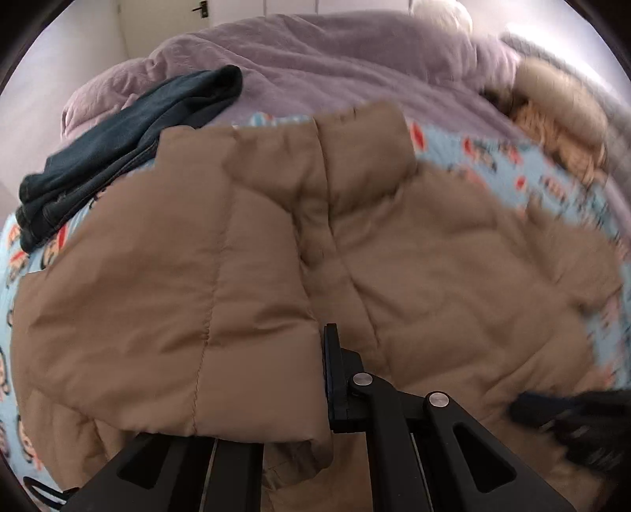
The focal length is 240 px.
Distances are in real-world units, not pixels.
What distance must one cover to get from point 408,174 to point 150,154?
32.1cm

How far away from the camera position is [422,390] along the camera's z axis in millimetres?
117

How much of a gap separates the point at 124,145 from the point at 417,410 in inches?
16.70

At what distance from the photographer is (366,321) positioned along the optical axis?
135 mm

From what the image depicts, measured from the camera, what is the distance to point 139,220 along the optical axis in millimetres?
95

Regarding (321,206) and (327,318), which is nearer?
(327,318)

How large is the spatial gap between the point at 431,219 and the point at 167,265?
180mm

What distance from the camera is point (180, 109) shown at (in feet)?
0.881

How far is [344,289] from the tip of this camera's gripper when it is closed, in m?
0.031

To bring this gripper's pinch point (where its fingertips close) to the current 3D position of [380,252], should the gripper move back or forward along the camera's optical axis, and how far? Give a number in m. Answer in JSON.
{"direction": "forward", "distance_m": 0.034}

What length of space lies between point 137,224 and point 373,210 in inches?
6.45

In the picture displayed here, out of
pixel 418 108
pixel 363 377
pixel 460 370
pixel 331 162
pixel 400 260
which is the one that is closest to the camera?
pixel 363 377

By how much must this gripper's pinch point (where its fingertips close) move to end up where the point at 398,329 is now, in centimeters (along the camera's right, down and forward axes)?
(4.7, 0.1, 0.3)

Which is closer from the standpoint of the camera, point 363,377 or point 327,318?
point 363,377

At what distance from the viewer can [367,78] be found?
0.429 m

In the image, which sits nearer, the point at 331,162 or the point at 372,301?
the point at 372,301

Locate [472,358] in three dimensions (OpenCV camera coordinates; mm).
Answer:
(98, 57, 124)

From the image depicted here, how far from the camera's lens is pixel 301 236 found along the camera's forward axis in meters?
0.164

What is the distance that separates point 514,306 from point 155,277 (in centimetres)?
22.1

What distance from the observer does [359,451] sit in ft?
0.320

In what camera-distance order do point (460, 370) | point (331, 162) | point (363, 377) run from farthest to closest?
point (331, 162), point (460, 370), point (363, 377)

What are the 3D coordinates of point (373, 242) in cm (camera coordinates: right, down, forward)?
(4.0, -1.9, 17.1)

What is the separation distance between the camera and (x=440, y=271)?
6.02 inches

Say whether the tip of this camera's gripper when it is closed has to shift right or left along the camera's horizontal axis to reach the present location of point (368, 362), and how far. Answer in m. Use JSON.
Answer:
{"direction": "right", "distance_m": 0.028}

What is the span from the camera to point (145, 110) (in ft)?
0.899

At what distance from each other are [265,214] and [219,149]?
0.069m

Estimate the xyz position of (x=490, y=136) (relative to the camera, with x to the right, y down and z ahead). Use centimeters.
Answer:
(38.2, -29.3, 37.8)
